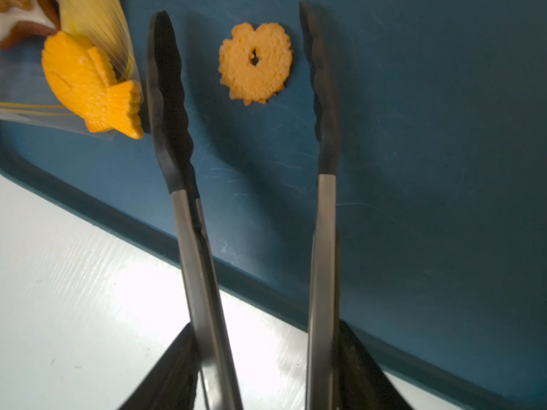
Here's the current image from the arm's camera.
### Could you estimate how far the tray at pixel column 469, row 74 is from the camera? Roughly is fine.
0.14 metres

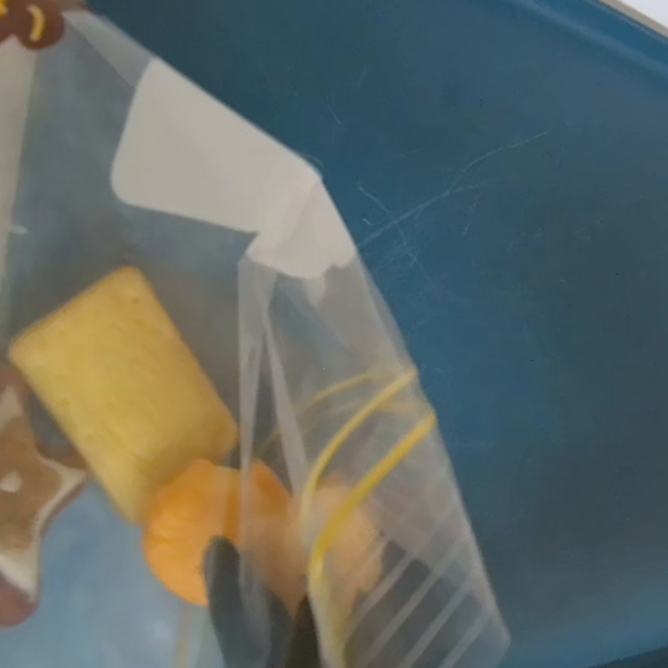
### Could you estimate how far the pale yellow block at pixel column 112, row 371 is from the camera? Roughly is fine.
0.15 metres

